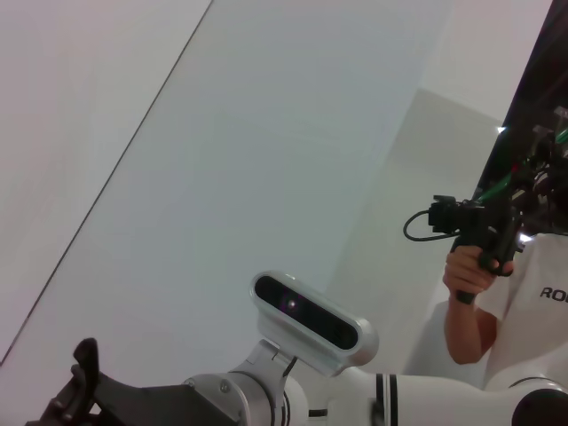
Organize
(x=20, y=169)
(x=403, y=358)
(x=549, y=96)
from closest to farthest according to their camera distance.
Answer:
1. (x=20, y=169)
2. (x=403, y=358)
3. (x=549, y=96)

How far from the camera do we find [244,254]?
0.848 metres

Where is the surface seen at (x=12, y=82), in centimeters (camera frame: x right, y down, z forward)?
(-27.6, -14.0, 56.8)

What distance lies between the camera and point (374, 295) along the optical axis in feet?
6.077

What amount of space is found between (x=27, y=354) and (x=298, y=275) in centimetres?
41.5

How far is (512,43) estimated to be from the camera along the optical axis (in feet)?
6.707

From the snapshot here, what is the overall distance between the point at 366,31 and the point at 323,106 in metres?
0.161

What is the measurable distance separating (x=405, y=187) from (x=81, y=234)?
1.367 m

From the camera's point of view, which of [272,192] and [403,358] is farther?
[403,358]

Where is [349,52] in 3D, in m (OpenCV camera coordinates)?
(0.123, -0.282, 0.938)

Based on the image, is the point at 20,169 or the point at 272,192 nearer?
the point at 20,169

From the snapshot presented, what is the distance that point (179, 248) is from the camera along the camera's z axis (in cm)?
84.3

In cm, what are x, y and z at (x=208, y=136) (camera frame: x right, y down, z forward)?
(-11.5, -13.1, 88.7)

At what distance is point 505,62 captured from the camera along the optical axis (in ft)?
6.652

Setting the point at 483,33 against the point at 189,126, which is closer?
the point at 189,126

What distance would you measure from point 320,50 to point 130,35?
0.337 m

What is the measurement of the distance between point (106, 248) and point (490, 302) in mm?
689

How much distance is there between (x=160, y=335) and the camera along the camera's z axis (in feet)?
2.663

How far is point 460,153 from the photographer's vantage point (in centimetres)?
201.3

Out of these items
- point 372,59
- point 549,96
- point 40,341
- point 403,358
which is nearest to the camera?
point 40,341

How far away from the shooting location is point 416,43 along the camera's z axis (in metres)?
0.954

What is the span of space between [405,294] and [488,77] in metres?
0.863

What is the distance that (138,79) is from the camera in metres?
0.814
